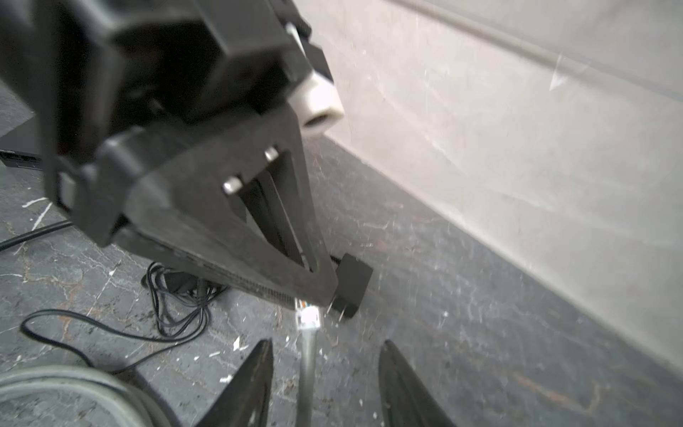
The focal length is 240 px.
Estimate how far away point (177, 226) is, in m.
0.064
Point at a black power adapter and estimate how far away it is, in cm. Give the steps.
Pixel: (350, 288)
Endpoints: (339, 312), (358, 259)
Span in the image = √((358 - 339)² + (312 - 259)²) = 56 px
True span ≈ 5.5 cm
Distance from the camera = focal length · true span / span in the image = 240 · 5.5 / 56 = 23.6 cm
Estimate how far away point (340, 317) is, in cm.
23.9
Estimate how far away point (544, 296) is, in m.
0.333
